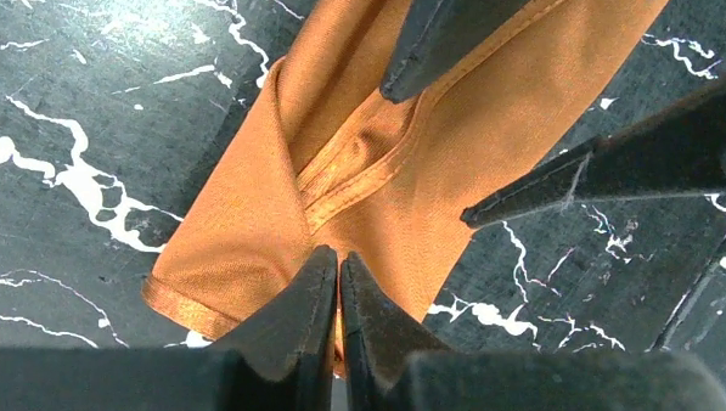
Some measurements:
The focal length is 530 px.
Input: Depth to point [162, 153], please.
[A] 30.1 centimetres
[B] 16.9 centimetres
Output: B
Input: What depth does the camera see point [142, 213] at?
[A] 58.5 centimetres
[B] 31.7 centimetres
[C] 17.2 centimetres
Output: C
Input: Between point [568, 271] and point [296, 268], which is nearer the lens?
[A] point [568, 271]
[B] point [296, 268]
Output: B
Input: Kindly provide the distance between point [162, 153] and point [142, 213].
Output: 2.1 centimetres
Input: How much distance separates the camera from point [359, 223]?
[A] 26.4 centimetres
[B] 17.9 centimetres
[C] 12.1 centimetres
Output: B
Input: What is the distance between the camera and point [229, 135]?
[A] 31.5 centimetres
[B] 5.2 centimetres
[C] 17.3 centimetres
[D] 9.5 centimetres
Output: C
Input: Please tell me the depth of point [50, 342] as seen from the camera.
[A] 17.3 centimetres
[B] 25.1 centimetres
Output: A
